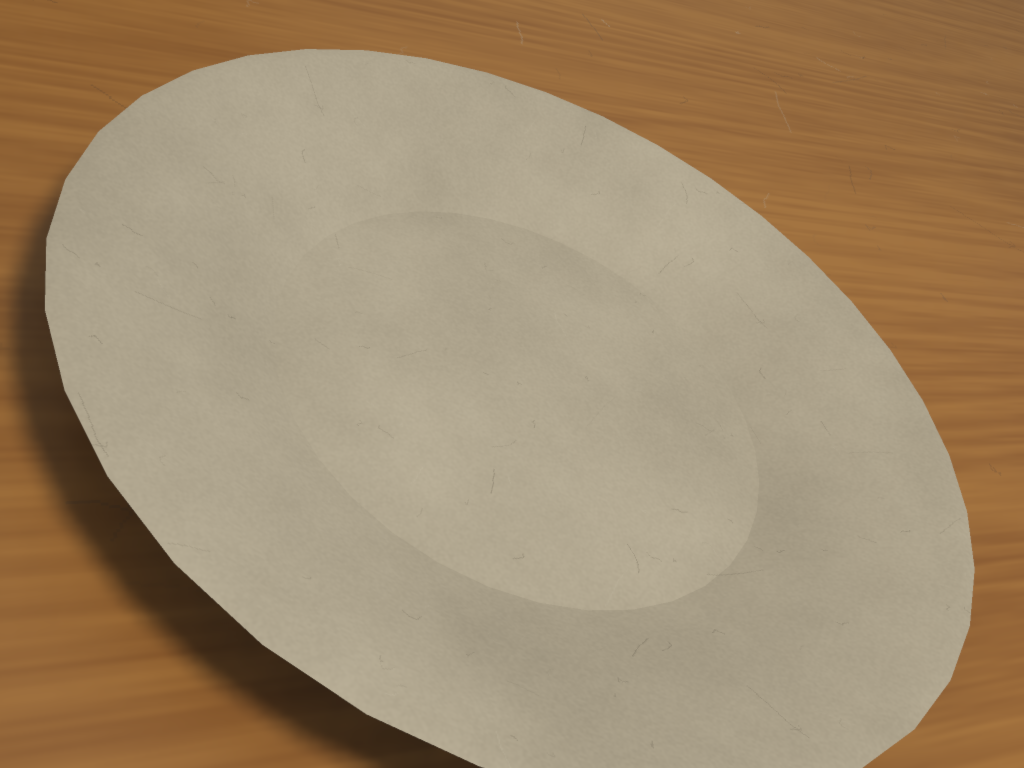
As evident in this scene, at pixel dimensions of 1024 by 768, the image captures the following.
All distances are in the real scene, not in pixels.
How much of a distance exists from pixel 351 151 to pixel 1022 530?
0.590 ft

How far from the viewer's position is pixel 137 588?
0.523 feet

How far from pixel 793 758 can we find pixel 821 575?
0.162ft

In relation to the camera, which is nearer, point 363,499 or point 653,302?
point 363,499

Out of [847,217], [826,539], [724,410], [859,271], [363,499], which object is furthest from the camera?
[847,217]

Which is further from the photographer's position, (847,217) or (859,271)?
(847,217)

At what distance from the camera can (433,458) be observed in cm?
19.5

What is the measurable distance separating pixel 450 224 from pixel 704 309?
6.3cm

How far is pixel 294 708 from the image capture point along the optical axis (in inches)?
6.16

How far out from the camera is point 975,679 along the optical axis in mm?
218

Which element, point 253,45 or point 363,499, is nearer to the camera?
point 363,499

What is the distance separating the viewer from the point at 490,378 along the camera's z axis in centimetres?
21.6

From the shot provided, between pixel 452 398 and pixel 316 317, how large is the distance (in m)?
0.03

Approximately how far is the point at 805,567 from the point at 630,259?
8.9 cm

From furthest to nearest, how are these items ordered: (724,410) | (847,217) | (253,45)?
(847,217), (253,45), (724,410)

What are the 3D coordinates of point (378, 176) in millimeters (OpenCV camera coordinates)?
(-29, -46, 241)

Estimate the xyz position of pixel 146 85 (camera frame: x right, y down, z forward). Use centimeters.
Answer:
(-8.1, -6.6, 24.3)

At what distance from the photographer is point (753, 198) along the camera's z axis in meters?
0.32

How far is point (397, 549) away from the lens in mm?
176

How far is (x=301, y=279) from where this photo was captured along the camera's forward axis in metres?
0.21

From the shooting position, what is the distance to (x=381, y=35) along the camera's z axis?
0.988 feet

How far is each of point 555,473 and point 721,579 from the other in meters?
0.04

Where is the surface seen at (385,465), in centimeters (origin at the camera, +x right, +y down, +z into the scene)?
(-2.2, 1.4, 18.9)
